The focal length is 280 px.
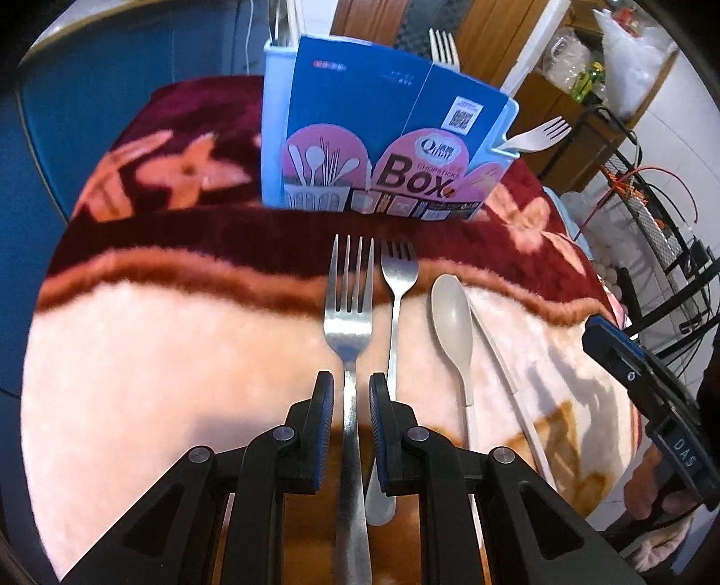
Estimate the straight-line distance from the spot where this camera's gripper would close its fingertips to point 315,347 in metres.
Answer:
0.026

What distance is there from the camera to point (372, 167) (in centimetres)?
15.3

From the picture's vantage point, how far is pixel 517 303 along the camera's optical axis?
19.0cm

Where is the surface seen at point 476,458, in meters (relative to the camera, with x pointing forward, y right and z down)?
(0.070, 0.037, 0.046)

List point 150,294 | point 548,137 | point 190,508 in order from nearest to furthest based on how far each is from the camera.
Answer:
point 190,508
point 150,294
point 548,137

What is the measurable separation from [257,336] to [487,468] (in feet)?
0.384

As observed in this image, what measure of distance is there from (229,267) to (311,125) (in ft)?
0.300

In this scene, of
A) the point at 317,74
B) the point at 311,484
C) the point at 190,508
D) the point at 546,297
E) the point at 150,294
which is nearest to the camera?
the point at 190,508

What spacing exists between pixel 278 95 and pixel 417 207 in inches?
4.88

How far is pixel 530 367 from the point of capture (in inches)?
6.59

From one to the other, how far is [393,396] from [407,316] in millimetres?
48

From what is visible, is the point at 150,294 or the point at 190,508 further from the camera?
the point at 150,294

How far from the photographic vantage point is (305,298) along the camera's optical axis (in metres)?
0.150

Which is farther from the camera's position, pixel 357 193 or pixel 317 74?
pixel 357 193

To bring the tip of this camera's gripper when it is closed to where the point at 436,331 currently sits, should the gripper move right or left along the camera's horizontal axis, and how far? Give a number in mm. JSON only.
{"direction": "right", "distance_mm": 48}

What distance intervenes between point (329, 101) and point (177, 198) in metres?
0.148

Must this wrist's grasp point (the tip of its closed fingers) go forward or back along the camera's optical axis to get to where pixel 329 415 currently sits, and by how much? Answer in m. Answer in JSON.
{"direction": "back", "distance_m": 0.031}

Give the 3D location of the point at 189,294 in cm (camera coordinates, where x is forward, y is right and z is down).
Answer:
(13.4, -9.1, -0.7)

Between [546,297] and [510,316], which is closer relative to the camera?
[510,316]

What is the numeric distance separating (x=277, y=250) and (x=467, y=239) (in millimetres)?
149

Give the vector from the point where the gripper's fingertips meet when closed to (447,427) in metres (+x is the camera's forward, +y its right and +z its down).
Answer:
(0.005, 0.051, 0.030)

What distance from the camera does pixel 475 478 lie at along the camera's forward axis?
64 millimetres

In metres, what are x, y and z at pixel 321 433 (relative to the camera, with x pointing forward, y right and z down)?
(0.084, -0.011, 0.041)

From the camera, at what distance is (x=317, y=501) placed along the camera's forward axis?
0.105 meters

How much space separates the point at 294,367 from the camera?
0.132 metres

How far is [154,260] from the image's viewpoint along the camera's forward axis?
0.445 ft

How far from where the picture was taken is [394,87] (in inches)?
4.22
